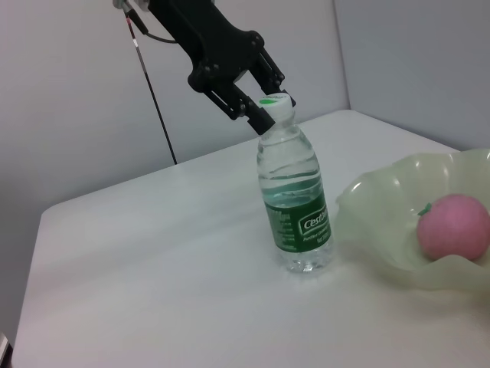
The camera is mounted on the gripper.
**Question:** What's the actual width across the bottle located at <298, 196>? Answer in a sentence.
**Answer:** It measures about 58 mm.

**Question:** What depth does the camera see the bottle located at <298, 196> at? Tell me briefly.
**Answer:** Close to 425 mm.

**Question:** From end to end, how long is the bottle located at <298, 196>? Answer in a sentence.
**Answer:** That's around 183 mm.

